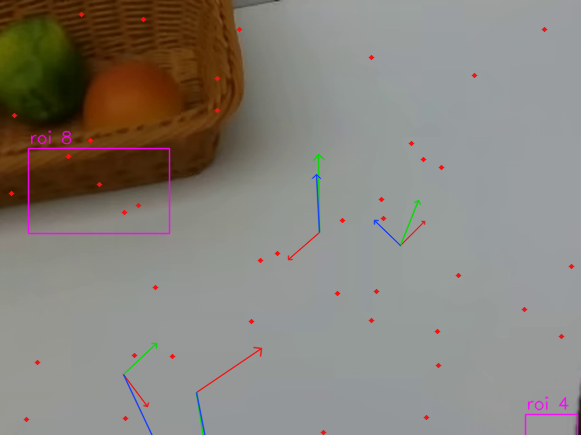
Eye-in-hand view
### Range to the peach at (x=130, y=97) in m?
0.524

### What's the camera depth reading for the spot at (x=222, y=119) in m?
0.493

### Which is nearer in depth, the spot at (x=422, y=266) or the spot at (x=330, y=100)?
spot at (x=422, y=266)

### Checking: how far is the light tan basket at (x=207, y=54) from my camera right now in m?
0.589

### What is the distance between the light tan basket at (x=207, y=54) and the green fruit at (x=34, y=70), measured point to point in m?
0.122

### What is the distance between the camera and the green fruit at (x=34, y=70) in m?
0.542

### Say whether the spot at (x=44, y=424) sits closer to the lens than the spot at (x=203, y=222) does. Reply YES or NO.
YES.

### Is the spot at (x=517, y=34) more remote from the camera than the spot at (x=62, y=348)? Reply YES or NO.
YES.

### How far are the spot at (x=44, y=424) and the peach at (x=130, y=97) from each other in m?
0.209

